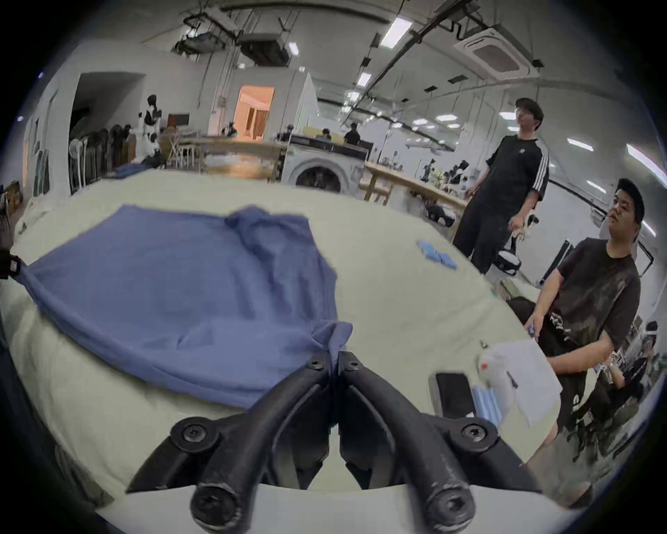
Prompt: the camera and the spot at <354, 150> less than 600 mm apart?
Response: No.

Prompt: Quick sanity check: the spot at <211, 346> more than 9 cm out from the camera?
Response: Yes.

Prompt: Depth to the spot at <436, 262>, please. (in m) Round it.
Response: 0.61 m.

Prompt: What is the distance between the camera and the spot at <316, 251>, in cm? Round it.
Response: 41 cm.

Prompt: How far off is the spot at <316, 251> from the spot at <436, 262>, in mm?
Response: 428 mm.

